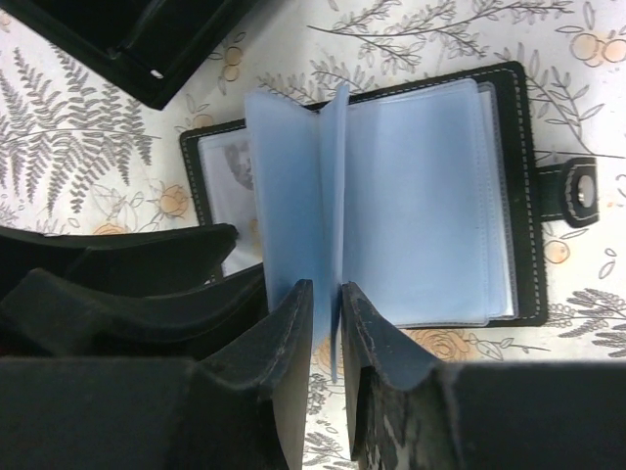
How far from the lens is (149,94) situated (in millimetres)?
186

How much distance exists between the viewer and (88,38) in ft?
0.554

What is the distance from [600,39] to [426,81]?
63 millimetres

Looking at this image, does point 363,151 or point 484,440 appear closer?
point 484,440

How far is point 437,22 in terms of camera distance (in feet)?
0.557

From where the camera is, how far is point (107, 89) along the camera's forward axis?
23.9 centimetres

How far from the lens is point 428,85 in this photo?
17.2cm

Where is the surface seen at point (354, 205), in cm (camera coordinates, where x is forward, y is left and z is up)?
(18.0, -1.8, 1.3)

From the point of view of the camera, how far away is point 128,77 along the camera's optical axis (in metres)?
0.179

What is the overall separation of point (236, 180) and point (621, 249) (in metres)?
0.168

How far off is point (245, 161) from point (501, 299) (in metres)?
0.132

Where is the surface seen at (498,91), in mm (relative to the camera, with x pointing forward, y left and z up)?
(161, -72, 56)

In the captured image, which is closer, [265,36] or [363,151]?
[363,151]

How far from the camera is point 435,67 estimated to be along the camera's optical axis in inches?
6.78

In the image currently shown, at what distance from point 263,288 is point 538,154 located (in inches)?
4.62

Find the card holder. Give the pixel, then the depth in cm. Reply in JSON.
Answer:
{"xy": [521, 196], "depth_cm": 16.2}

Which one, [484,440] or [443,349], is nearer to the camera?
[484,440]

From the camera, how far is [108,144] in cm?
24.3
